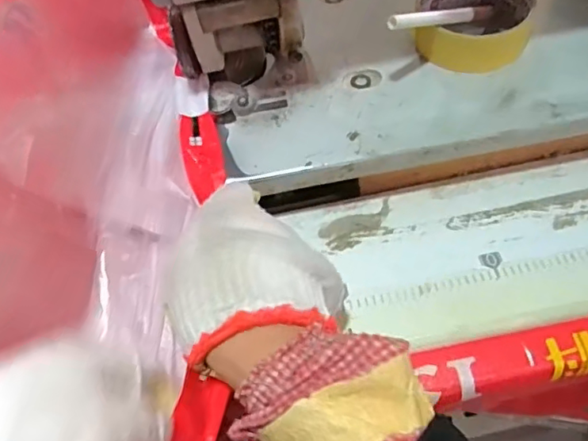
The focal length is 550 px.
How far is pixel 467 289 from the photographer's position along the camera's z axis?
1.131 ft

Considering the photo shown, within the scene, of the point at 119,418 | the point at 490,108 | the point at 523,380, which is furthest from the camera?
the point at 490,108

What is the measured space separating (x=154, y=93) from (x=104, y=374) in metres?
0.23

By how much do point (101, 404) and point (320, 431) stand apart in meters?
0.08

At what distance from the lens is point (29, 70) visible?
37.5 centimetres

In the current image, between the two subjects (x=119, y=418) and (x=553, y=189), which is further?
(x=553, y=189)

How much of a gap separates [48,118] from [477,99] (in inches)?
10.80

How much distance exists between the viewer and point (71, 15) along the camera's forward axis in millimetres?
385

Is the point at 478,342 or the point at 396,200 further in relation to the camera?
the point at 396,200

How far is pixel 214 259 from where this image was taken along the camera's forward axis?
262 mm

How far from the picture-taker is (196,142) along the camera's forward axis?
359mm

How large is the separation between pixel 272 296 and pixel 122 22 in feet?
0.87

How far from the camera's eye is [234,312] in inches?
9.52

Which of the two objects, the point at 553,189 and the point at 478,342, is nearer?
the point at 478,342

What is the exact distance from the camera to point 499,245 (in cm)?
36.0

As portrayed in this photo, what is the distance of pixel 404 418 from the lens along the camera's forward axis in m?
0.21

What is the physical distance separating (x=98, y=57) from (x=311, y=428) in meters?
0.33

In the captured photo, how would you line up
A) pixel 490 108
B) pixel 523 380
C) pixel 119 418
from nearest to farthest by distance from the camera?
pixel 119 418, pixel 523 380, pixel 490 108

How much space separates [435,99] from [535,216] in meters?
0.10

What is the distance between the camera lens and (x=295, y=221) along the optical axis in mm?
384

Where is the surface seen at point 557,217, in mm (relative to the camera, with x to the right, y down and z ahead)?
(178, -2, 366)

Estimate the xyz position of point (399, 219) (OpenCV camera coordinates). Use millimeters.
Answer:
(73, -1, 377)

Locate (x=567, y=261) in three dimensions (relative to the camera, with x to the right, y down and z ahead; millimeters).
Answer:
(174, 26, 348)
